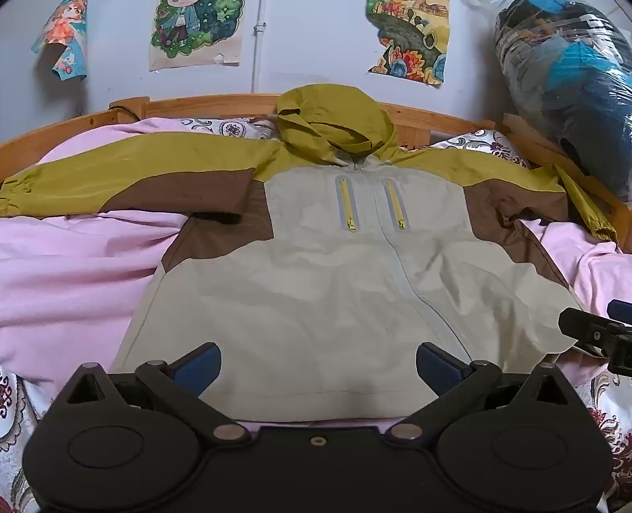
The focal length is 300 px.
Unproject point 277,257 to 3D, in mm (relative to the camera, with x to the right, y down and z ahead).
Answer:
(-47, 1, 373)

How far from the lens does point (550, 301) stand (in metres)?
0.32

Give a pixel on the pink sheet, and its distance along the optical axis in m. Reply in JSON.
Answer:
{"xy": [64, 276], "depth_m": 0.197}

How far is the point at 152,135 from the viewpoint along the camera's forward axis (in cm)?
42.5

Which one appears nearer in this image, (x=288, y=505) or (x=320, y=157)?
(x=288, y=505)

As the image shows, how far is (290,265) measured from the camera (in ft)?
1.19

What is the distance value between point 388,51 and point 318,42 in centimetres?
19.6

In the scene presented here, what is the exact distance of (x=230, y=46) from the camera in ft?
2.10

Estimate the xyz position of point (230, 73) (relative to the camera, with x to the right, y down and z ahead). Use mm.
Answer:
(-226, -488, 684)

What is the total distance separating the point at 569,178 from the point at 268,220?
623 millimetres

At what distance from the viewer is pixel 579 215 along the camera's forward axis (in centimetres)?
45.4

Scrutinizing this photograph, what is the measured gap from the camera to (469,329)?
27.4 cm

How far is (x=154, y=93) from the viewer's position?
665 mm

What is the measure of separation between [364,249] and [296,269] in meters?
0.12

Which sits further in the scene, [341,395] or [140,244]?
[140,244]

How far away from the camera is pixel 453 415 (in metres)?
0.06

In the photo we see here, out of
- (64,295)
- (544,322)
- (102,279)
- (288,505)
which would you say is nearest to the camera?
(288,505)

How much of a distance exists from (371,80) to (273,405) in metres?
0.83

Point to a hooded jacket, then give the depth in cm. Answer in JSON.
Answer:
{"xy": [315, 285], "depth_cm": 33.1}
